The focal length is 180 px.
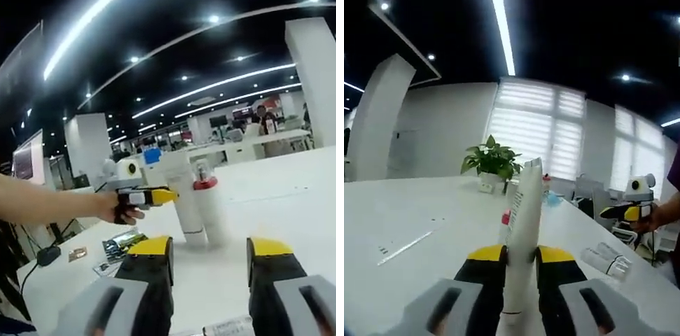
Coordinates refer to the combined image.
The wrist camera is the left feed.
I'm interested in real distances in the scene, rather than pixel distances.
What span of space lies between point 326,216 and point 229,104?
4956mm

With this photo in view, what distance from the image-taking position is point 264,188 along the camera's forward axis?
0.49 meters

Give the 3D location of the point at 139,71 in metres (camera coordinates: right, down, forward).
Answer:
(-0.740, -2.112, 3.534)

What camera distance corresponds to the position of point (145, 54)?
281.3cm

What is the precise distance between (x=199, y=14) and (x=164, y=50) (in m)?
1.12

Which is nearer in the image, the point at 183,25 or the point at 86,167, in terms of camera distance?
the point at 183,25

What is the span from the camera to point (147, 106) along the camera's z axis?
529.3 cm

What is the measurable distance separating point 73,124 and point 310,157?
514.8cm

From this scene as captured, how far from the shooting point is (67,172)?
16.037 feet

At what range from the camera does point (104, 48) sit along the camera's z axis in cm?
242.6

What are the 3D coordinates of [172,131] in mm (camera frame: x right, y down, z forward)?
(105, -1039, 5077)

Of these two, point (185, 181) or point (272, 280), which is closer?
point (272, 280)

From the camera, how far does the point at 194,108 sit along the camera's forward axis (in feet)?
15.64

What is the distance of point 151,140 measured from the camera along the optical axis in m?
5.11

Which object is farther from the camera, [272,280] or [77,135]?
[77,135]

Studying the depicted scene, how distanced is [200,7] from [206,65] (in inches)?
75.02

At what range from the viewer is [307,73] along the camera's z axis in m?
1.65
